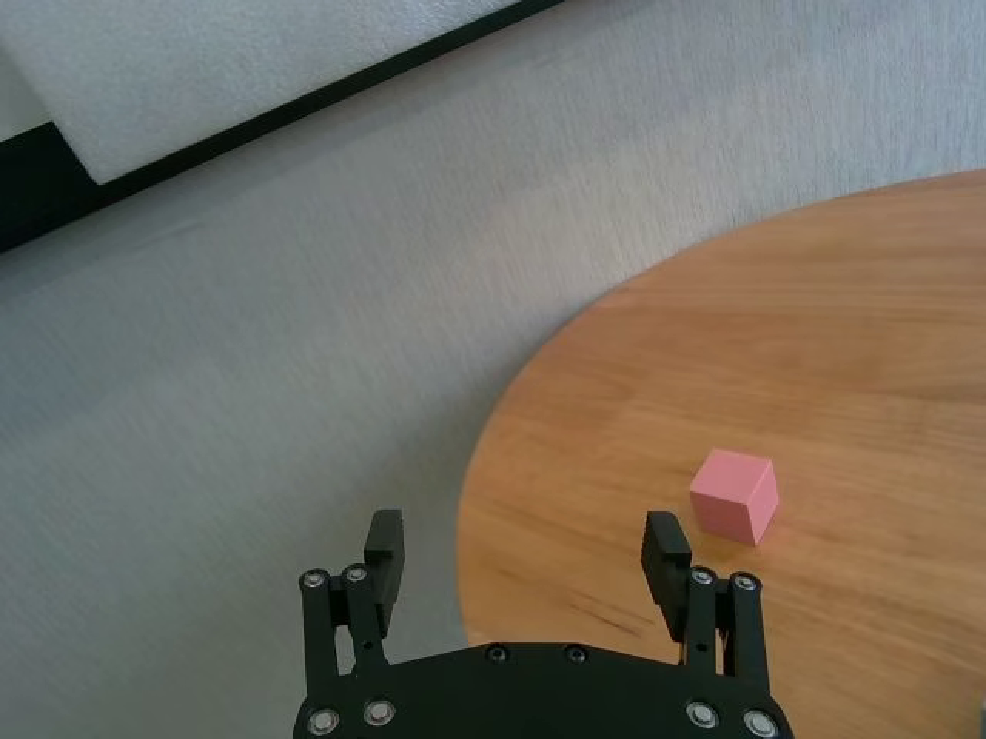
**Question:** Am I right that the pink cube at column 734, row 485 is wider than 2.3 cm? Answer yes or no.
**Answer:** Yes.

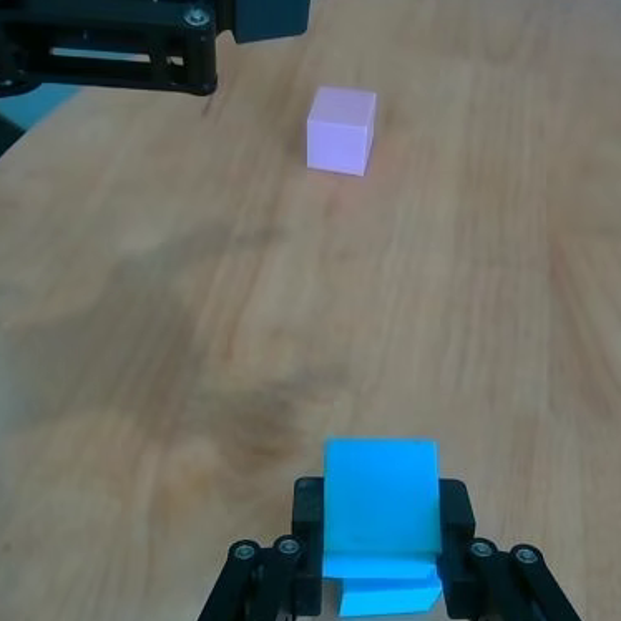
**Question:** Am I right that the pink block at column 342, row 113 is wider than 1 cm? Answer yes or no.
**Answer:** Yes.

